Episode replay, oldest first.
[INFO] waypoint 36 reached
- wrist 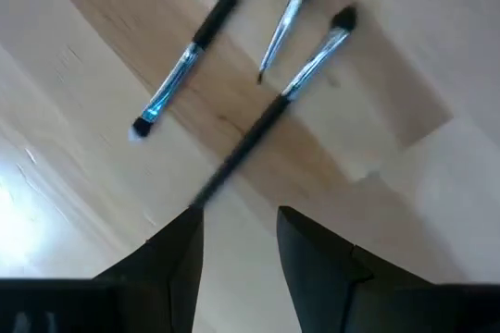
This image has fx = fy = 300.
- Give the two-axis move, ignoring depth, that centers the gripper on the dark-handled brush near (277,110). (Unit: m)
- 0.015m to the right and 0.035m up
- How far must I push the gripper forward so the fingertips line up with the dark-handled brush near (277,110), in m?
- about 0.032m
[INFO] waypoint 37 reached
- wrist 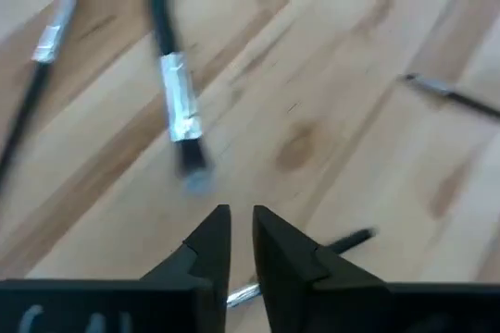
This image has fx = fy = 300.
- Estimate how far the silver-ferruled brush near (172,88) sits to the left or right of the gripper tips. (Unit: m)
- 0.036m to the left
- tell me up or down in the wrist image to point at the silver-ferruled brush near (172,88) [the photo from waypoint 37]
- up
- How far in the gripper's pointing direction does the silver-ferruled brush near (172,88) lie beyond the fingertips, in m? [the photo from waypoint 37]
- about 0.074m
